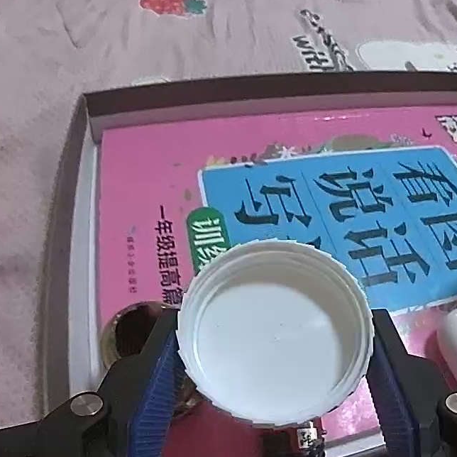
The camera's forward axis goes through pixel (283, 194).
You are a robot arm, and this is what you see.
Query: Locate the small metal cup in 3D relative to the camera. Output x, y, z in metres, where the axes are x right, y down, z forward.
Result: (-0.050, 0.045, 0.142)
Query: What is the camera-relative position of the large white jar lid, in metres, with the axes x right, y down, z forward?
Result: (-0.001, 0.033, 0.112)
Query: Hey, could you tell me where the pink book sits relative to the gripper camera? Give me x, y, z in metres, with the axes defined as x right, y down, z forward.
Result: (-0.075, -0.009, 0.237)
